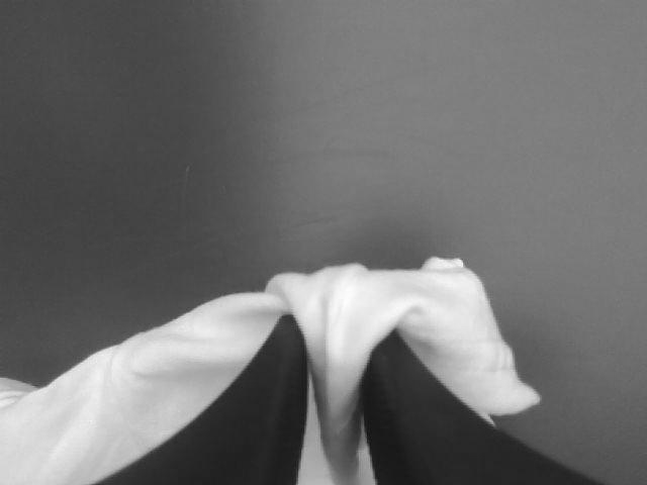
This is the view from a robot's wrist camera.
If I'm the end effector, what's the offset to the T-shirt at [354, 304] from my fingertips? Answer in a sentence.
0.005m to the right, 0.018m up and 0.010m back to get there.
